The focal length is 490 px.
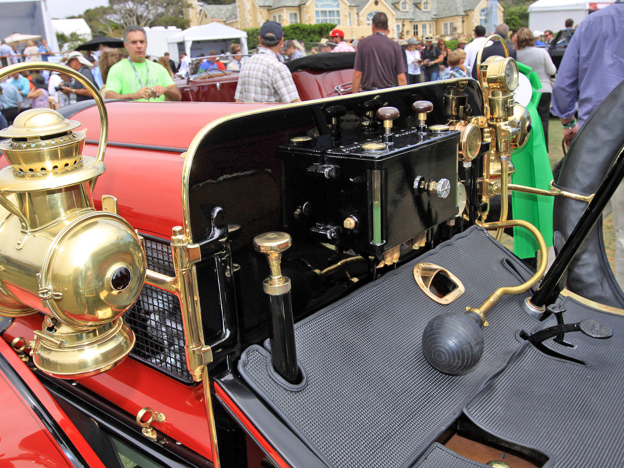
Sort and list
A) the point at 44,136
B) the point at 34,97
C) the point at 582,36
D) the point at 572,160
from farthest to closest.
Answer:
the point at 34,97, the point at 582,36, the point at 572,160, the point at 44,136

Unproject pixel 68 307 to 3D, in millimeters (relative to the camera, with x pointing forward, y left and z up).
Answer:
(1032, 513, -154)

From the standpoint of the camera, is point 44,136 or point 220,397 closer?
point 44,136

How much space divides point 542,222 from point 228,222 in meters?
2.20

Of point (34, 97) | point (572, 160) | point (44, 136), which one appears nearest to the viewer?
point (44, 136)

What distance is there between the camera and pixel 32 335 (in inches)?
79.1

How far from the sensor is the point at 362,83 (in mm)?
5009

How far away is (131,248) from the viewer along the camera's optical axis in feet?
3.64

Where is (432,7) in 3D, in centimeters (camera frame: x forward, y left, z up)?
(5780, -1435, 2695)

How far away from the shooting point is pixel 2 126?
28.0ft

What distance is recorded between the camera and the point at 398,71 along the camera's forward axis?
515cm

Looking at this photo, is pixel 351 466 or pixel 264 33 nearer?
pixel 351 466

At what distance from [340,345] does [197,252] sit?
560 millimetres

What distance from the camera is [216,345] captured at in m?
1.35

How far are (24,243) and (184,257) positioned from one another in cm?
35

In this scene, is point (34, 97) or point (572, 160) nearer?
point (572, 160)

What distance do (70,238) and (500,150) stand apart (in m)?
1.90

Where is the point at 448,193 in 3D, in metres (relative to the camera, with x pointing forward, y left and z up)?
(1.71, -0.48, 0.14)

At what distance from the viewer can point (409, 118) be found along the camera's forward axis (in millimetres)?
1942

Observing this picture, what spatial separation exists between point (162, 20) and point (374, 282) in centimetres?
7151

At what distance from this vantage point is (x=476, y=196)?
7.66 ft

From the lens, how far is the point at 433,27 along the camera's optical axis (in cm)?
5801

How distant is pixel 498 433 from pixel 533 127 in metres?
2.03
